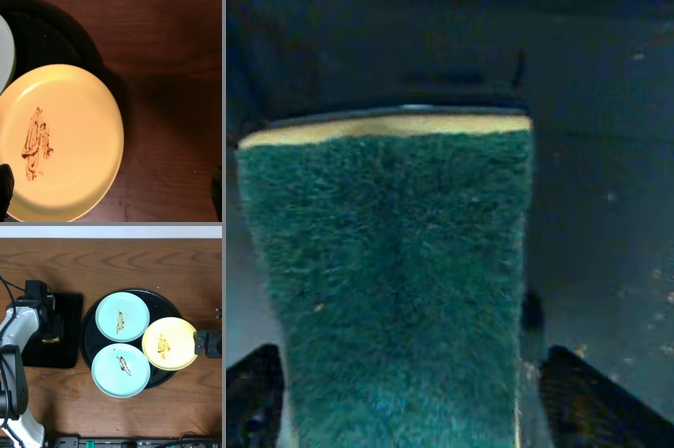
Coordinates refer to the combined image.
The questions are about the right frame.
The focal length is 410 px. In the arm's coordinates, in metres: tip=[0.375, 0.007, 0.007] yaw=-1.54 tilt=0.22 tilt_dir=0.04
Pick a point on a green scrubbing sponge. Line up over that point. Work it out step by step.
Green scrubbing sponge: at (389, 286)
Going straight down, the gripper lands at: (408, 367)
Gap right in the picture ≈ -0.003 m
Gap up in the picture ≈ 0.024 m
Picture right, in the arm's axes = (cos(yaw), sin(yaw)) = (cos(-1.54), sin(-1.54)) = (0.031, -1.000)
Picture up, in the arm's axes = (-sin(yaw), cos(yaw)) = (1.000, 0.031)
Move = gap right × picture right + gap up × picture up = -0.003 × (0.031, -1.000) + 0.024 × (1.000, 0.031) = (0.024, 0.004) m
Goal = tip + move = (0.375, 0.007) + (0.024, 0.004) = (0.399, 0.011) m
Length of the move = √(0.024² + 0.004²) = 0.024 m
Lined up before moving (within 0.02 m)? 0.024 ≥ 0.02, so no
